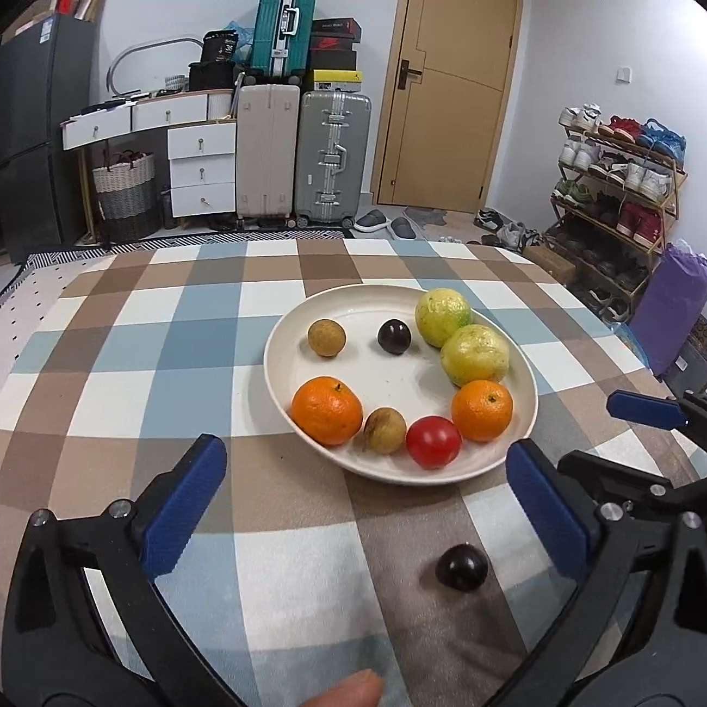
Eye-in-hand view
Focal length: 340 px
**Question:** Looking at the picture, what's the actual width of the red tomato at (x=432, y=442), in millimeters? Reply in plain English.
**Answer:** Side to side, the width of the red tomato at (x=432, y=442) is about 32 mm.

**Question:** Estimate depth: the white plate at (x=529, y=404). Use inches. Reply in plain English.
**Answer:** In this image, the depth of the white plate at (x=529, y=404) is roughly 9.0 in.

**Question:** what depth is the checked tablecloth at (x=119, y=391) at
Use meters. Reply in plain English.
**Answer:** In camera coordinates, the checked tablecloth at (x=119, y=391) has a depth of 0.211 m.

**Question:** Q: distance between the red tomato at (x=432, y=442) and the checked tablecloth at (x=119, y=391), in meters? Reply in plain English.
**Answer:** From the red tomato at (x=432, y=442) to the checked tablecloth at (x=119, y=391) it is 0.237 m.

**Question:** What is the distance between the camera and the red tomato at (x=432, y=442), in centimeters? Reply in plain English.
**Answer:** Relative to the camera, the red tomato at (x=432, y=442) sits at a depth of 18.9 cm.

